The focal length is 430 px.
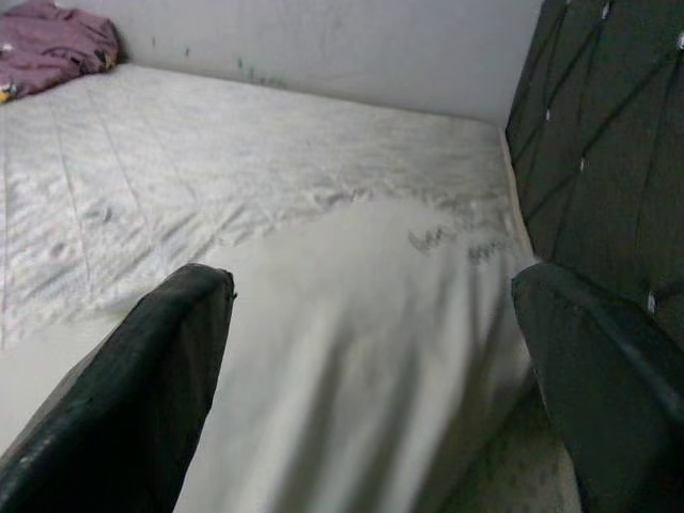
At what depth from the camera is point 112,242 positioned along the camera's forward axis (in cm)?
64.6

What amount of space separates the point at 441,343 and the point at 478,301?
0.066m

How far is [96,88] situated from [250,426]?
124.7 cm

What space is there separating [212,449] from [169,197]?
1.966 feet

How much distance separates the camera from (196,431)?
8.1 centimetres

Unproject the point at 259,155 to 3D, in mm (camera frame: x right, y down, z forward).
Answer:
(-177, -205, 926)

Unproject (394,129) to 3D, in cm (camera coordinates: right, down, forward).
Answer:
(13.1, -30.8, 110.2)

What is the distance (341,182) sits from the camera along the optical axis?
0.856m

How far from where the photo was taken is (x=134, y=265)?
1.992 ft

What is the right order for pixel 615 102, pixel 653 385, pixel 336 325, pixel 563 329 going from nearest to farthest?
pixel 653 385
pixel 563 329
pixel 336 325
pixel 615 102

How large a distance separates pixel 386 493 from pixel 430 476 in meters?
0.035

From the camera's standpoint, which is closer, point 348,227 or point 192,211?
point 348,227

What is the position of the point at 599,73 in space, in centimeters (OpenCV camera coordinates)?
(33.3, -23.3, 56.9)

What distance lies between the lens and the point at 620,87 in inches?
19.51

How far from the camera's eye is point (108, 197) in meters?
0.744

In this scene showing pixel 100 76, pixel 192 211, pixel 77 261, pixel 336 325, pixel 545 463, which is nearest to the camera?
pixel 336 325

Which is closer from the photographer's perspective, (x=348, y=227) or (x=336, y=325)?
(x=336, y=325)

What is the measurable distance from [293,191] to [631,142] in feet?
1.744

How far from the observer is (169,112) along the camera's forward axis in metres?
1.088

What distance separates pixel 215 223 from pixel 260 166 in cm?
22.1

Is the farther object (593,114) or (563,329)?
(593,114)

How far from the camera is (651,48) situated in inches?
17.48

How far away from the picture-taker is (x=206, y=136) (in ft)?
3.222
